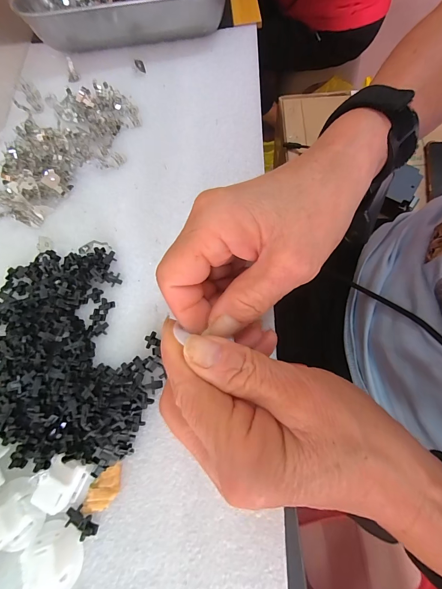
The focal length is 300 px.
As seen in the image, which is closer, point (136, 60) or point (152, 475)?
point (152, 475)

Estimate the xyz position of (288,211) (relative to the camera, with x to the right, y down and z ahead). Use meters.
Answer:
(0.031, -0.039, 0.132)

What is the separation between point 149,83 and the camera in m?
0.263

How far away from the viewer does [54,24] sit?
9.59 inches

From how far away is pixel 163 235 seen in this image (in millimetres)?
232

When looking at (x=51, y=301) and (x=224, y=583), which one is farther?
(x=51, y=301)

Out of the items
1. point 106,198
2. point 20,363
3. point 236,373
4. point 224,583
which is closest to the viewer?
point 236,373

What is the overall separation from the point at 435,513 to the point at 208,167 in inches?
9.44

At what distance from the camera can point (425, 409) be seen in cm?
25.2

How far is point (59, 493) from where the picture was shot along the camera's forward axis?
18.5cm

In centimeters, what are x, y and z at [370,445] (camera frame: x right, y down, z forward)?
(6.0, 5.8, 13.0)

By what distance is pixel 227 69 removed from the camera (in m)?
0.254

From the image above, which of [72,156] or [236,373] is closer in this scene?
[236,373]

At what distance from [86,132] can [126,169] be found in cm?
5.2

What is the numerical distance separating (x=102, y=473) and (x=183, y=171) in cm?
20.8

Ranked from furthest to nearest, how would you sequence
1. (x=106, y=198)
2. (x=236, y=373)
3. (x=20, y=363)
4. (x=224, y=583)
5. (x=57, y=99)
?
(x=57, y=99) > (x=106, y=198) > (x=20, y=363) > (x=224, y=583) > (x=236, y=373)

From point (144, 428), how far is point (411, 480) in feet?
0.461

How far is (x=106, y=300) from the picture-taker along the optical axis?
0.722ft

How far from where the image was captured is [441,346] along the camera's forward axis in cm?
24.1

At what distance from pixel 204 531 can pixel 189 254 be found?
5.98 inches

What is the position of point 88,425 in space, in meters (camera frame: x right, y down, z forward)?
(-0.076, 0.072, 0.195)

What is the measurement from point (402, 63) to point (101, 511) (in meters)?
0.329

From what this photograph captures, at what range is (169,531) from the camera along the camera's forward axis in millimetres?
187
